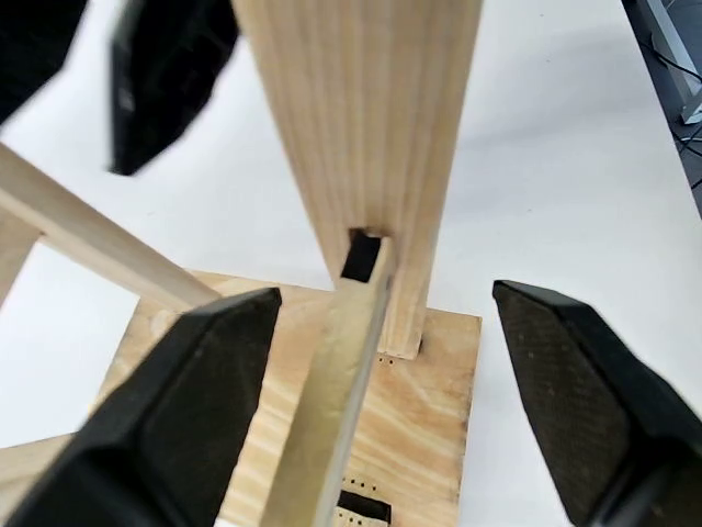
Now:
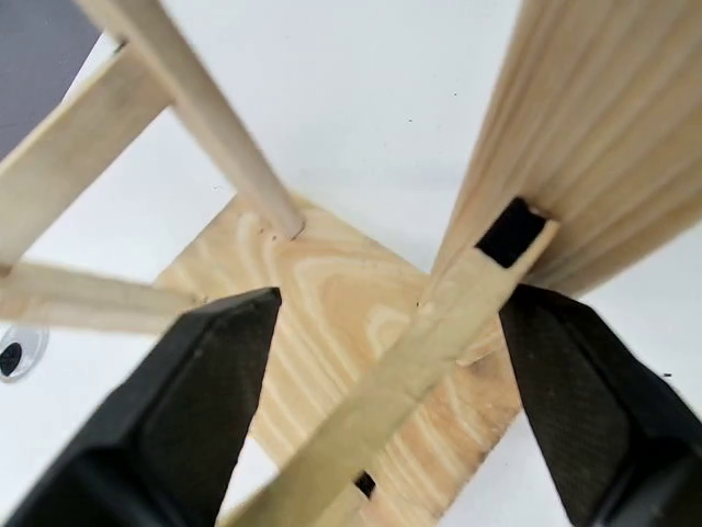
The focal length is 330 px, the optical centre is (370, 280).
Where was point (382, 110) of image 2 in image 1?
hidden
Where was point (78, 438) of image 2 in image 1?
on the gripper
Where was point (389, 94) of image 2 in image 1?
hidden
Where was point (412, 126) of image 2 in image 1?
hidden
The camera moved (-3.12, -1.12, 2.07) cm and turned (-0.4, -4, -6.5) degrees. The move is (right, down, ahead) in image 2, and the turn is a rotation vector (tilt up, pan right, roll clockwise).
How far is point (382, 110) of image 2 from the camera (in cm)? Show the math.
Same point in image 1: hidden, so can't triangulate
Depth ~ 28.8 cm
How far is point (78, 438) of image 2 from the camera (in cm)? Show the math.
Same point in image 1: it moves with the camera, so can't triangulate
Depth ~ 4.8 cm
